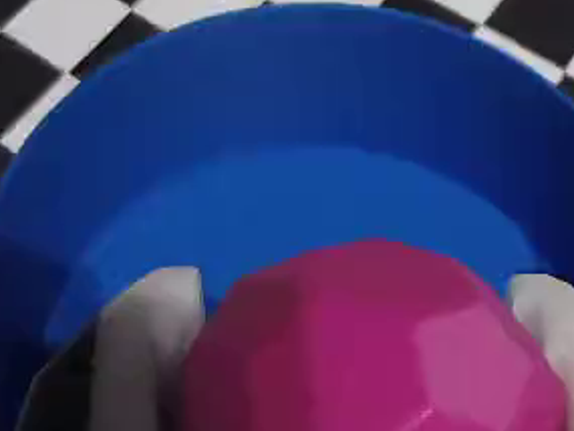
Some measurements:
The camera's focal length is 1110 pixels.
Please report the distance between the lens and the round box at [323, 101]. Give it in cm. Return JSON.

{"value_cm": 19.7}

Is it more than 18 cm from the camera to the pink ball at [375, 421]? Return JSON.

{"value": false}

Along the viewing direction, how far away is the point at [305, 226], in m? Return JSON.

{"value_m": 0.201}

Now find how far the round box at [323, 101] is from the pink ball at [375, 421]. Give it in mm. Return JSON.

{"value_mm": 121}

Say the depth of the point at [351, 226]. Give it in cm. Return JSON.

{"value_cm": 20.0}

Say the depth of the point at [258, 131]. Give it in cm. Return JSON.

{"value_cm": 20.3}

